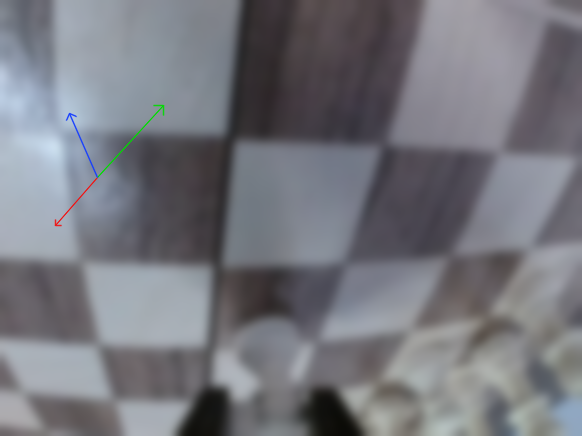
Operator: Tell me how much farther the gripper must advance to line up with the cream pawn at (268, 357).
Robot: Approximately 1 cm
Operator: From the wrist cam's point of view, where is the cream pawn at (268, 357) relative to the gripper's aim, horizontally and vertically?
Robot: 0 cm to the left and 1 cm up
